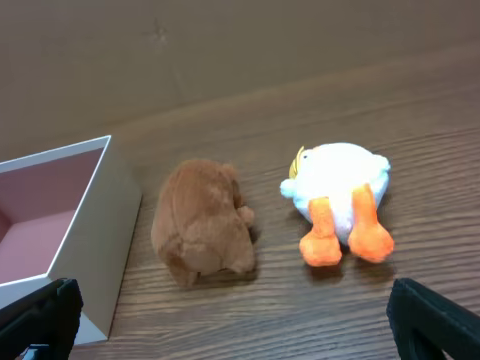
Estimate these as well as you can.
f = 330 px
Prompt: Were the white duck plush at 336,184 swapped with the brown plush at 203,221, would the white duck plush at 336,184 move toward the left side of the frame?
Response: Yes

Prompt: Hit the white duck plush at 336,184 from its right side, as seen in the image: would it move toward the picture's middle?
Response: Yes

